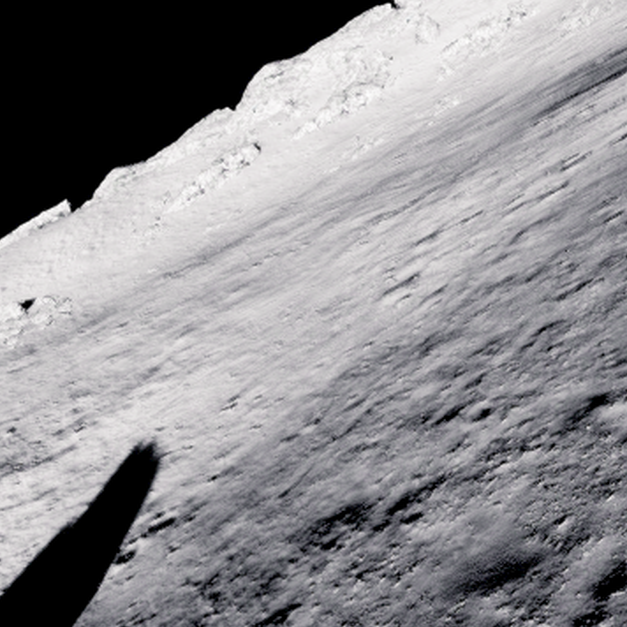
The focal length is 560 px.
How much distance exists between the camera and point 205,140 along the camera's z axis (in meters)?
76.4

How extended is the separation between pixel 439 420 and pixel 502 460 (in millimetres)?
2421

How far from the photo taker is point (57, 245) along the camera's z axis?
65.6m

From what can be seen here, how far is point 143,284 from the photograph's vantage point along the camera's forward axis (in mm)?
50678

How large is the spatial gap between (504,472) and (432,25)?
215 ft

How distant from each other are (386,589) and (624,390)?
4.10m

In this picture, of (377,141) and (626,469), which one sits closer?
(626,469)

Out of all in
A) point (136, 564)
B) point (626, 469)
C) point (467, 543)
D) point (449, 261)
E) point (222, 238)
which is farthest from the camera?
point (222, 238)

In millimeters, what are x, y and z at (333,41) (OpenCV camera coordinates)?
(3213, -37852, 77938)

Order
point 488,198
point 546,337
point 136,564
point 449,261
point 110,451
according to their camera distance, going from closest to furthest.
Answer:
point 546,337, point 136,564, point 449,261, point 488,198, point 110,451

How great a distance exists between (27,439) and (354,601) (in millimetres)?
26823

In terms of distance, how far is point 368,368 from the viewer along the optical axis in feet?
50.0

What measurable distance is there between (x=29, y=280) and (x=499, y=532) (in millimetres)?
62234

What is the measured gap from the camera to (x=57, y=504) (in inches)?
893

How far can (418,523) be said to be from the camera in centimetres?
805

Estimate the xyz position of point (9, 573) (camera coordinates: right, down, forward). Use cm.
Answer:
(-963, 837, 1981)

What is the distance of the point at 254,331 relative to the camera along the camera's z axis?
26.0m

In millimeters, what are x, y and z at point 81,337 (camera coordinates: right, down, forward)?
(-16404, 1652, 43468)

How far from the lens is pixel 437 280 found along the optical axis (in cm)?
1703

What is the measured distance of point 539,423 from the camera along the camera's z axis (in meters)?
7.81

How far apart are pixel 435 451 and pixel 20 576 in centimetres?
1587

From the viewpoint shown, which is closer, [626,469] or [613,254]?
[626,469]
